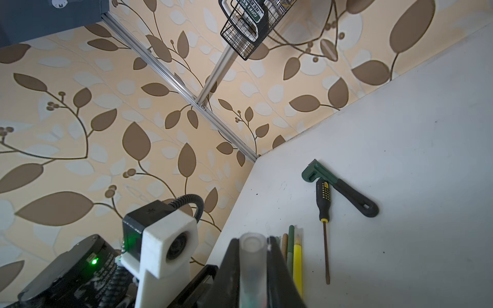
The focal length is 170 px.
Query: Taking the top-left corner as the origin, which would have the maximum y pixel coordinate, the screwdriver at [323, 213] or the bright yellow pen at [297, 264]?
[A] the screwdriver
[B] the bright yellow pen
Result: [B] the bright yellow pen
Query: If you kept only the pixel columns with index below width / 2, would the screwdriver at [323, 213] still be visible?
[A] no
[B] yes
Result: [A] no
